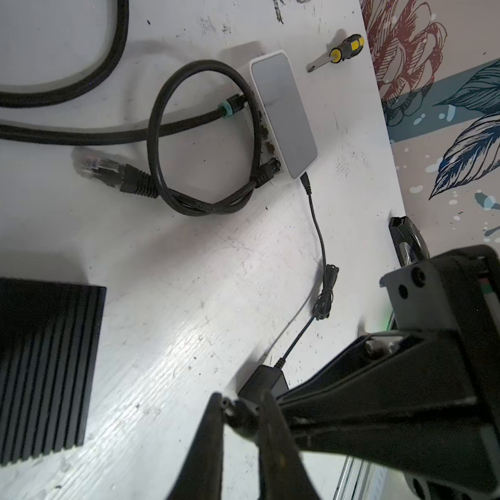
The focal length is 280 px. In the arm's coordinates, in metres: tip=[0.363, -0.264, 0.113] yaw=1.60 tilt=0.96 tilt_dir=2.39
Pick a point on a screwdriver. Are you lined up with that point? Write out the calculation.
Screwdriver: at (341, 48)
Where the gripper would land if lowered straight down: (116, 358)
Gap right in the picture ≈ 0.269 m
Gap up in the picture ≈ 0.341 m
Picture right, in the arm's axes = (cos(yaw), sin(yaw)) = (cos(1.60), sin(1.60)) = (-0.029, 1.000)
Picture up, in the arm's axes = (-sin(yaw), cos(yaw)) = (-1.000, -0.029)
Move = gap right * picture right + gap up * picture up = 0.269 * (-0.029, 1.000) + 0.341 * (-1.000, -0.029) = (-0.349, 0.259) m
Goal = tip + move = (0.363, -0.264) + (-0.349, 0.259) = (0.014, -0.005) m
Length of the move = sqrt((-0.349)^2 + 0.259^2) = 0.435 m
Lined up (within 0.02 m)? 0.435 >= 0.02, so no
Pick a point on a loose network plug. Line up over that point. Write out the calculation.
Loose network plug: at (98, 165)
Where the gripper would land if lowered straight down: (116, 358)
Gap right in the picture ≈ -0.022 m
Gap up in the picture ≈ 0.099 m
Picture right, in the arm's axes = (cos(yaw), sin(yaw)) = (cos(1.60), sin(1.60)) = (-0.029, 1.000)
Picture up, in the arm's axes = (-sin(yaw), cos(yaw)) = (-1.000, -0.029)
Move = gap right * picture right + gap up * picture up = -0.022 * (-0.029, 1.000) + 0.099 * (-1.000, -0.029) = (-0.098, -0.025) m
Goal = tip + move = (0.363, -0.264) + (-0.098, -0.025) = (0.265, -0.289) m
Length of the move = sqrt((-0.098)^2 + (-0.025)^2) = 0.101 m
Lined up before moving (within 0.02 m)? 0.101 >= 0.02, so no
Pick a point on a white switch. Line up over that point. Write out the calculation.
White switch: at (283, 108)
Where the gripper would land if lowered straight down: (116, 358)
Gap right in the picture ≈ 0.127 m
Gap up in the picture ≈ 0.190 m
Picture right, in the arm's axes = (cos(yaw), sin(yaw)) = (cos(1.60), sin(1.60)) = (-0.029, 1.000)
Picture up, in the arm's axes = (-sin(yaw), cos(yaw)) = (-1.000, -0.029)
Move = gap right * picture right + gap up * picture up = 0.127 * (-0.029, 1.000) + 0.190 * (-1.000, -0.029) = (-0.194, 0.121) m
Goal = tip + move = (0.363, -0.264) + (-0.194, 0.121) = (0.169, -0.143) m
Length of the move = sqrt((-0.194)^2 + 0.121^2) = 0.229 m
Lined up before moving (within 0.02 m)? 0.229 >= 0.02, so no
